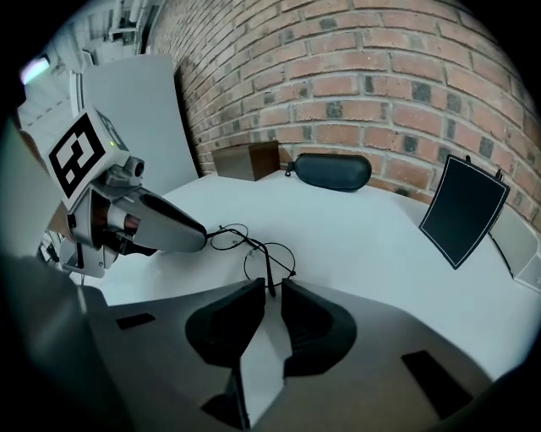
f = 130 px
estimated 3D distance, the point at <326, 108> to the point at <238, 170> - 28.8 cm
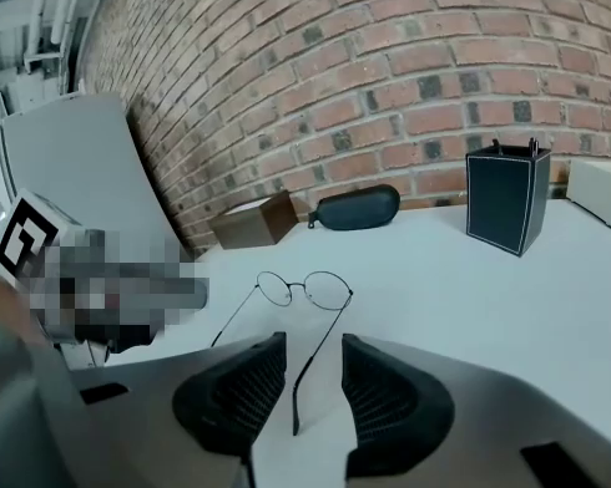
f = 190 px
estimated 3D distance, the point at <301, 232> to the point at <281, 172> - 16.6 cm
